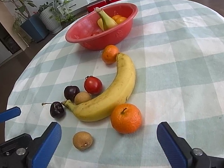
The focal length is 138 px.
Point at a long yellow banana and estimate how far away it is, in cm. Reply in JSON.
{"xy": [112, 92], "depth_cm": 19.1}
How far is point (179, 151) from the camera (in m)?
0.071
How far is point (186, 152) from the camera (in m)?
0.068
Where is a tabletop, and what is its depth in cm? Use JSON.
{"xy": [186, 69], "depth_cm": 19.1}
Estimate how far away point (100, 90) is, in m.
0.229
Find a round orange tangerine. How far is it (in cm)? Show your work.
Position in the image: (126, 118)
Edges: (122, 103), (130, 133)
Span in pixels = √((130 - 122)² + (133 - 103)²) = 31 px
Real span ≈ 3.8 cm
Distance = focal length · real span / span in pixels = 138 · 3.8 / 31 = 16.9 cm
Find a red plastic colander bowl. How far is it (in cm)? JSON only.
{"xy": [121, 33], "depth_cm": 28.6}
